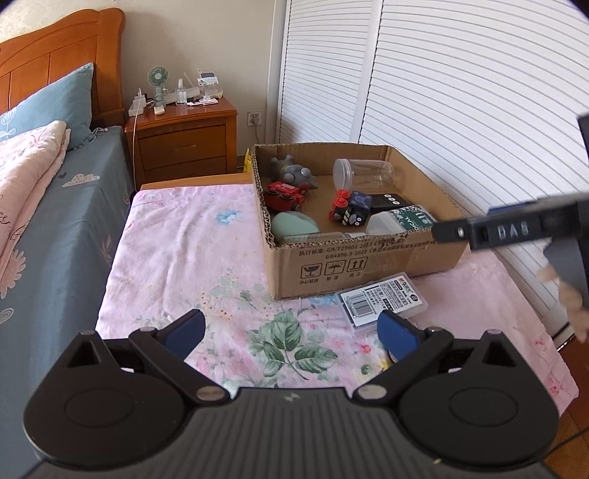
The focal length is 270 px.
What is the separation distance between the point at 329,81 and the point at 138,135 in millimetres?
788

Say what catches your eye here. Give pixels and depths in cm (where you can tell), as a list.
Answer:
- bed (48, 192)
- cardboard box (368, 258): 26.7 cm
- wooden nightstand (180, 136): 100.0 cm
- clear plastic case (383, 300)

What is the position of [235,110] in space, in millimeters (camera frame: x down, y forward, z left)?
(-563, 1019, 232)

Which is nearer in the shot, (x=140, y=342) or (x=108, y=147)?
(x=140, y=342)

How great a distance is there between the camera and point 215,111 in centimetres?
99.2

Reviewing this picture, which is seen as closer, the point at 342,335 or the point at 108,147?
the point at 342,335

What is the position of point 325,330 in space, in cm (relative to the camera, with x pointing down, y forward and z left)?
(8.2, 26.3, -3.3)

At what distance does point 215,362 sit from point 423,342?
7.77 inches

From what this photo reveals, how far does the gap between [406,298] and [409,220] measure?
0.325ft

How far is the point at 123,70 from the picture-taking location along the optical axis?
3.077ft

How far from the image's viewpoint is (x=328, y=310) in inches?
11.02

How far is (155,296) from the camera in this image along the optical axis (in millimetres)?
273

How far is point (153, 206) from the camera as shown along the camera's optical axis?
0.391 m

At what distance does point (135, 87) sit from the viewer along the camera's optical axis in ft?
3.365

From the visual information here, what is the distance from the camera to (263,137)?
5.166ft

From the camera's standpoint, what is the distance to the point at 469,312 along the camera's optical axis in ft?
0.920

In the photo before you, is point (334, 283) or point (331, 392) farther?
point (334, 283)

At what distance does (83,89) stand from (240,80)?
0.837 m
